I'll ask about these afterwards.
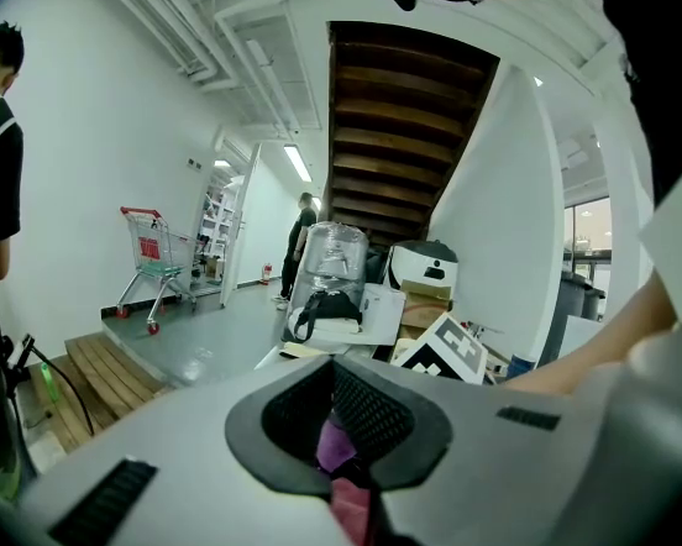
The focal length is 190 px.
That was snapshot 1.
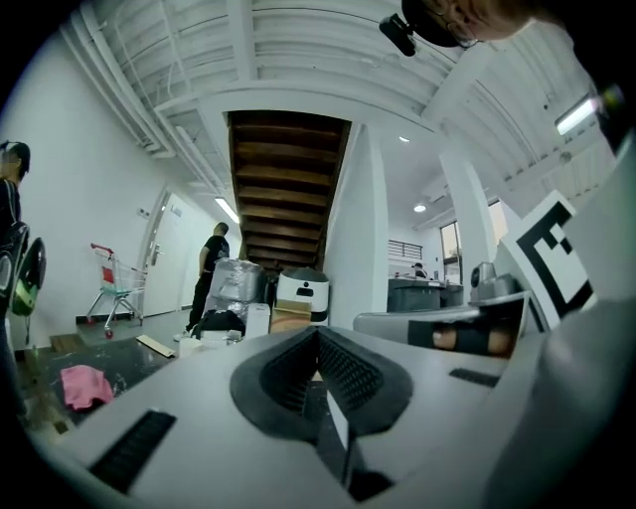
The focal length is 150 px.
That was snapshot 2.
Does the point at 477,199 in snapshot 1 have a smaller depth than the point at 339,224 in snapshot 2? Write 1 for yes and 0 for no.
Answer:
1
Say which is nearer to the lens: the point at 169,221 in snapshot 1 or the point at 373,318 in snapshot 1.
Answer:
the point at 373,318 in snapshot 1
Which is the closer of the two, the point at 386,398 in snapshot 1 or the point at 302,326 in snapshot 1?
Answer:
the point at 386,398 in snapshot 1
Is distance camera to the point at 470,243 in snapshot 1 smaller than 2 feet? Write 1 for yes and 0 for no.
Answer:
0
